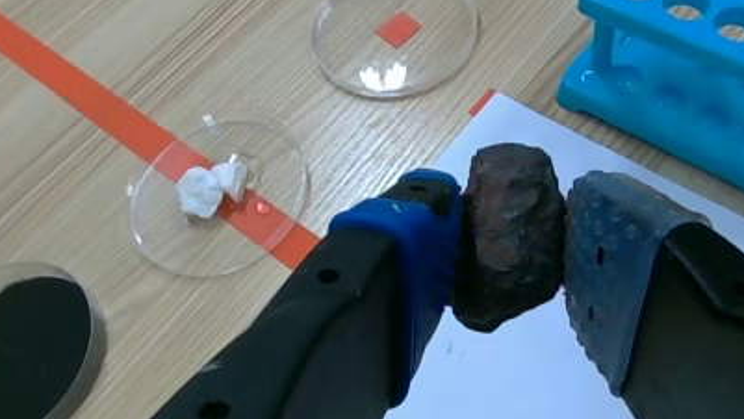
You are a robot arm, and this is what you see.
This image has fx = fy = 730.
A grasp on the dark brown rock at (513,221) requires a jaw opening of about 2.0 cm.
